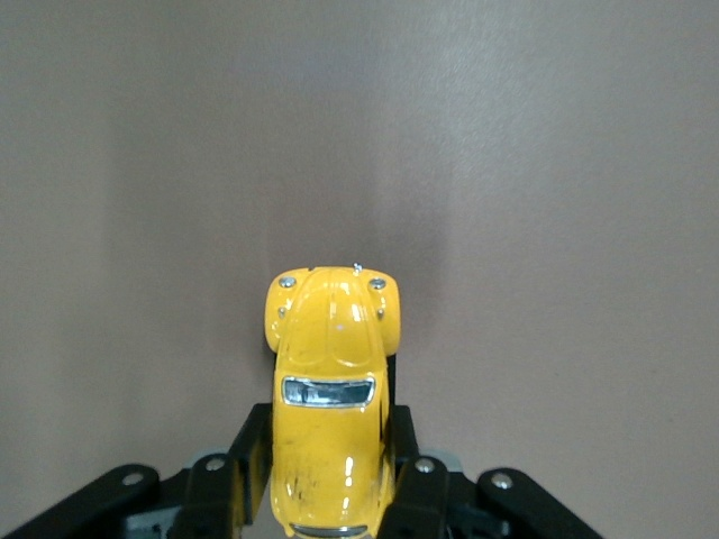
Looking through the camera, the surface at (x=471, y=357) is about 17.7 cm away.
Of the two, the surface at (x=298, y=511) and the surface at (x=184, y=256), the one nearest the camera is the surface at (x=298, y=511).
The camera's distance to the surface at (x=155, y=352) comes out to 17.8 cm.
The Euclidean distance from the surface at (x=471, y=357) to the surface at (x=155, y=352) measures 12.9 cm.
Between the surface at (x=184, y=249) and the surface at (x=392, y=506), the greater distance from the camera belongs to the surface at (x=184, y=249).
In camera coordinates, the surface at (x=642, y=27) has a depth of 17.2 cm.
